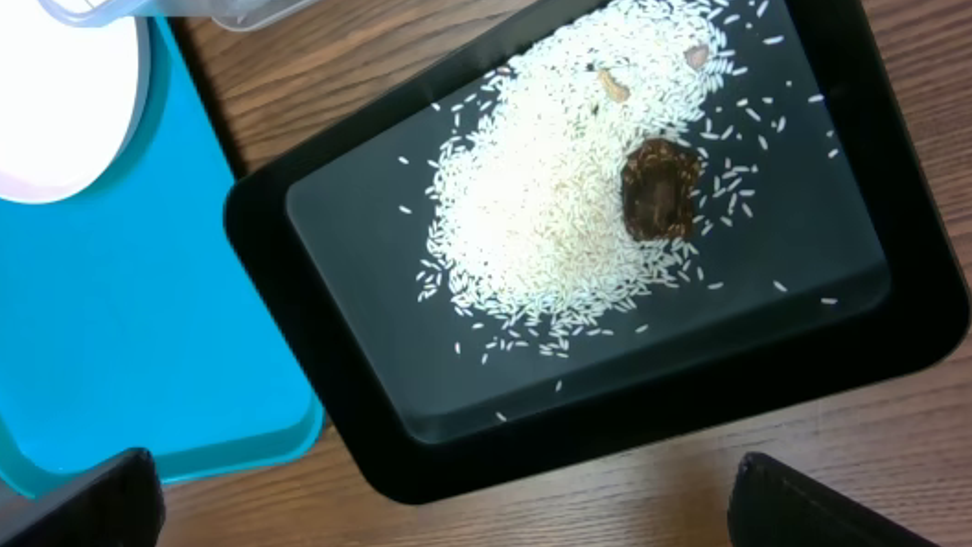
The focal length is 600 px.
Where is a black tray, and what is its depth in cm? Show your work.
Pixel: (742, 304)
Endpoints: (288, 338), (896, 110)
Apparent span = sqrt((896 - 288)^2 + (338 - 110)^2) = 649 px
True span ≈ 27.1 cm
Distance from the camera = focal length * true span / apparent span = 600 * 27.1 / 649 = 25.1 cm
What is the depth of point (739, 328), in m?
0.272
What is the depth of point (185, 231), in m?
0.344
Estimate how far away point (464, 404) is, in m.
0.326
